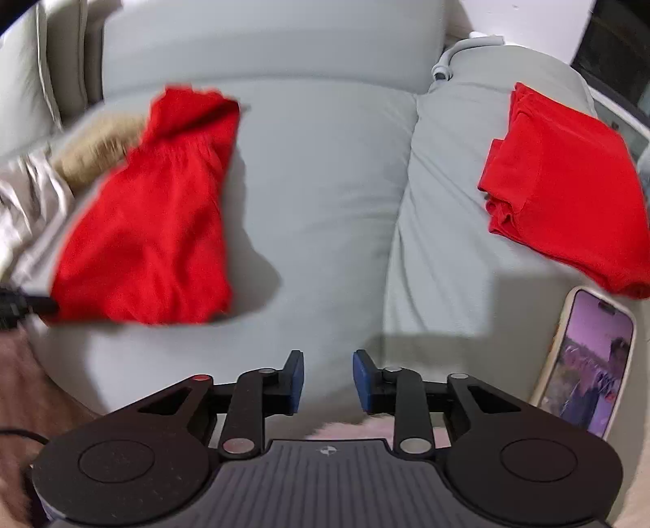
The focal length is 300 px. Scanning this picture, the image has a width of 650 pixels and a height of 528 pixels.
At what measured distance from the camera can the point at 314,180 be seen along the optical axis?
12.95 inches

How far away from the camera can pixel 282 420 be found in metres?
0.198

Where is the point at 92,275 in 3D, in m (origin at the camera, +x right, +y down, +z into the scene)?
(-0.232, -0.008, 0.228)

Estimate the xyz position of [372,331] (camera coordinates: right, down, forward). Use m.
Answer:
(0.034, 0.039, 0.243)

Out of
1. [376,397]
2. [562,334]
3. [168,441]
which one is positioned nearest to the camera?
[168,441]

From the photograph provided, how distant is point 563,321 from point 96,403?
0.391 meters

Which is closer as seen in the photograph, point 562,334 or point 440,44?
point 562,334

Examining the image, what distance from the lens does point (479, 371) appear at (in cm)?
19.9

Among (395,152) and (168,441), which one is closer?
(168,441)

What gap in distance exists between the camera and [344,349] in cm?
23.1

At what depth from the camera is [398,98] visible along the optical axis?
430 mm

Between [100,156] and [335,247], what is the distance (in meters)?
0.402

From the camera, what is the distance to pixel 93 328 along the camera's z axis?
0.713 ft

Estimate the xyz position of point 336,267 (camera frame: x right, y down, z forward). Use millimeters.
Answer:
(4, -14, 271)

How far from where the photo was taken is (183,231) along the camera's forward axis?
22.9cm

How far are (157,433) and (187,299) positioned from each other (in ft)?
0.527

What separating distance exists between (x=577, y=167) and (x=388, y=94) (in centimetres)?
34.2

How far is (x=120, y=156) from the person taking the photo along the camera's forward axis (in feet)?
1.199

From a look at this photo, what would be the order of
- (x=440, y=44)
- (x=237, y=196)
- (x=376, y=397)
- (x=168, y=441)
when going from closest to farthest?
(x=168, y=441)
(x=376, y=397)
(x=237, y=196)
(x=440, y=44)

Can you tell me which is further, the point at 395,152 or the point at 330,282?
the point at 395,152

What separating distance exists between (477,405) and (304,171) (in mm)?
324

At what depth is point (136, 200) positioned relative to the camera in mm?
283

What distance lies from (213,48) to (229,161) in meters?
0.374
